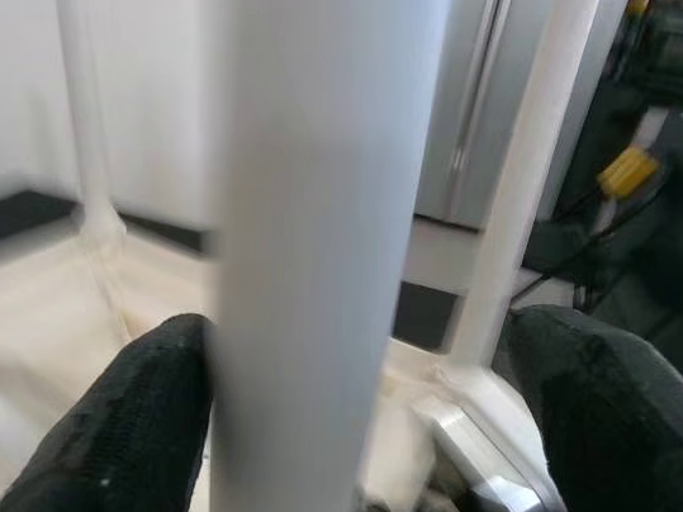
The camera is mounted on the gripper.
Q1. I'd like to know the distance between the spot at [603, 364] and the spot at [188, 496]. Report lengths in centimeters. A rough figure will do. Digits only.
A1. 6

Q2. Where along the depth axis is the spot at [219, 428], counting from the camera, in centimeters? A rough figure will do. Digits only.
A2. 9

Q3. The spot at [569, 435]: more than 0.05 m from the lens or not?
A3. Yes

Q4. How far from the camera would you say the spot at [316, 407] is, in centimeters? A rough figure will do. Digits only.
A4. 8

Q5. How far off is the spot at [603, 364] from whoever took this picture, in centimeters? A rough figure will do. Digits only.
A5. 7

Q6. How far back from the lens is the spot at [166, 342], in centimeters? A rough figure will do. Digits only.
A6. 8

